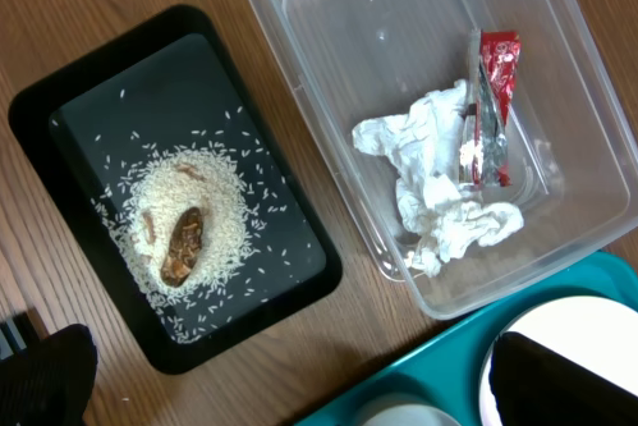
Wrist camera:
Question: Along the gripper's forward direction, how far do the fingertips have left to the black tray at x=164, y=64 (m)?
Answer: roughly 0.313 meters

Question: To center the gripper on the black tray, go left or right?
Answer: left

Question: Up or down relative to the camera picture to get the arm pointing at the black tray?
Answer: up

